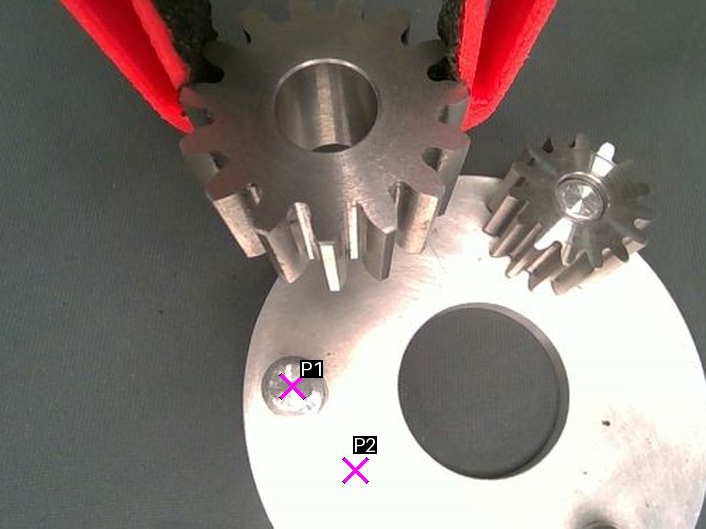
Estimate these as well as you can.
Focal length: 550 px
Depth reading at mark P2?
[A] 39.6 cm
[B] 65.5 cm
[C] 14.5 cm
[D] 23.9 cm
C

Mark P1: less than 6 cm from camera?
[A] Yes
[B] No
B

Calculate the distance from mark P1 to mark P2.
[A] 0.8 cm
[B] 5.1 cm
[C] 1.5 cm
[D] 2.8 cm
D

